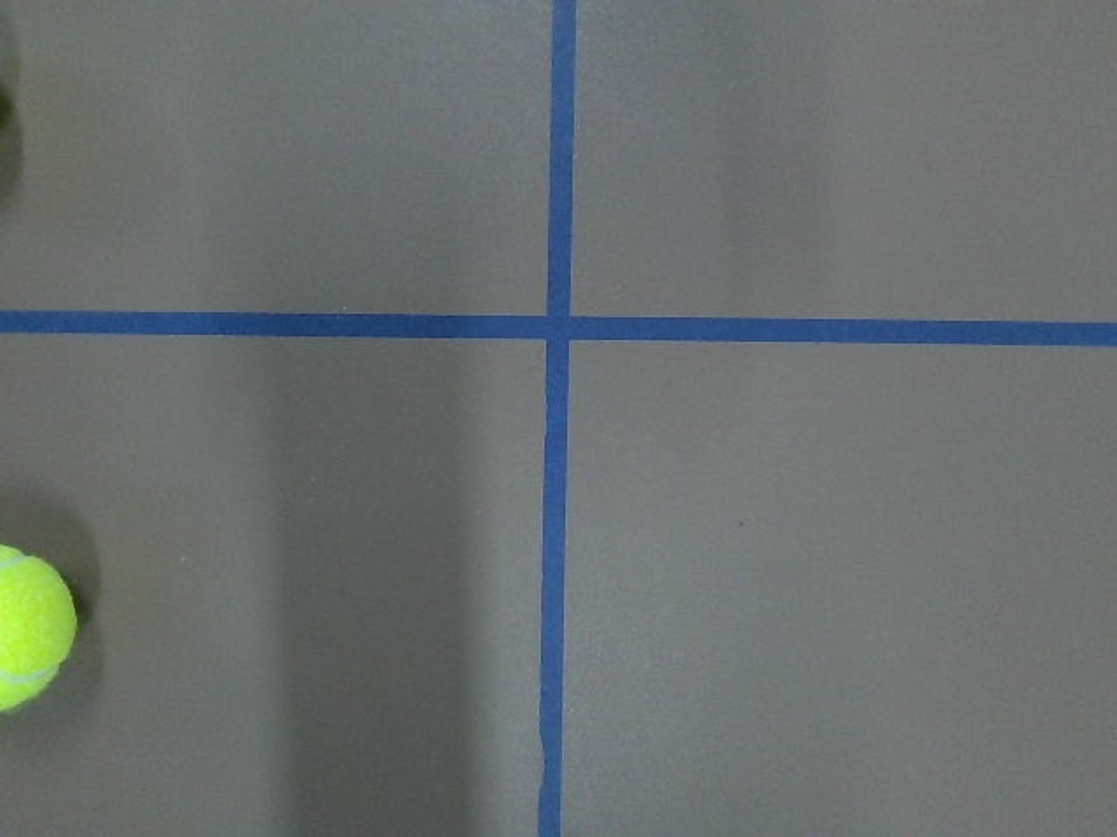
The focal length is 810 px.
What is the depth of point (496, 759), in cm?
35.9
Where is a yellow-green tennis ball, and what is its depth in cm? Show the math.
Position in the image: (37, 602)
Edges: (38, 558), (38, 694)
Span in the image = 694 - 558 = 136 px
True span ≈ 5.5 cm
Distance = focal length · true span / span in the image = 810 · 5.5 / 136 = 32.8 cm
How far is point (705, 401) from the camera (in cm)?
34.9
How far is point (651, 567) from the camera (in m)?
0.353
